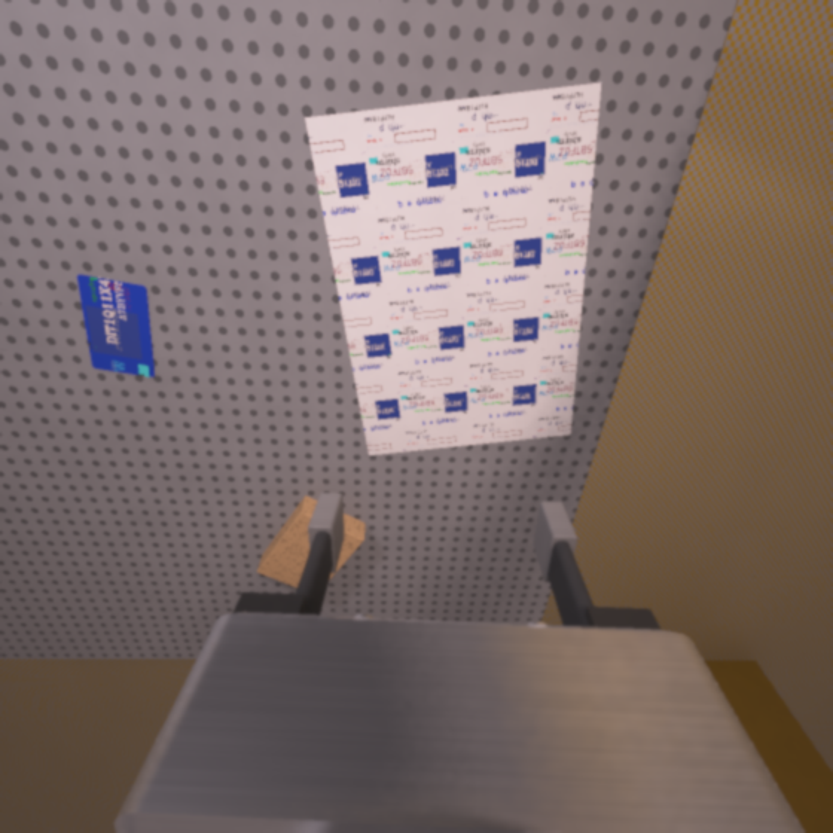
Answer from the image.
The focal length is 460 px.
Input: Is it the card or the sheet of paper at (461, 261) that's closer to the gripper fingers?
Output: The sheet of paper — that one's closer.
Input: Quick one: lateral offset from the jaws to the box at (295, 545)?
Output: Should be 5.8 inches to the left.
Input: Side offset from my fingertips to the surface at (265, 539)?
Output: Roughly 7.6 inches to the left.
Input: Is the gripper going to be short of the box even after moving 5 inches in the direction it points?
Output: yes
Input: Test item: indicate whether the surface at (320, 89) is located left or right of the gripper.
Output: Left, judging by the image.
